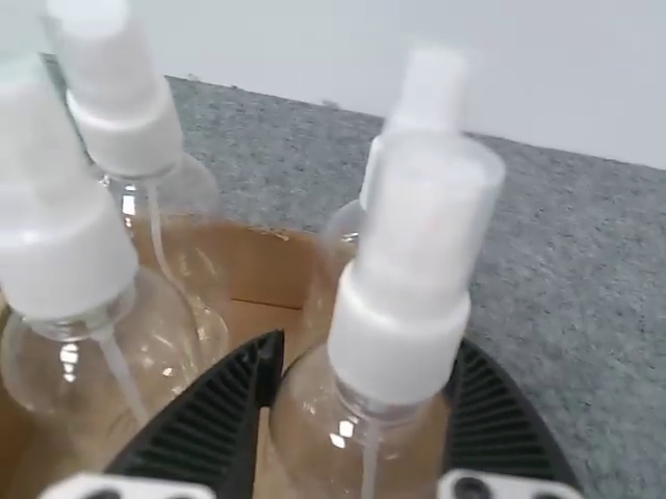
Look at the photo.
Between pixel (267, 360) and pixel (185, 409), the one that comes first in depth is pixel (185, 409).
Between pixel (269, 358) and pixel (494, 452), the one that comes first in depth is pixel (494, 452).
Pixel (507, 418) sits 101 mm from the camera.
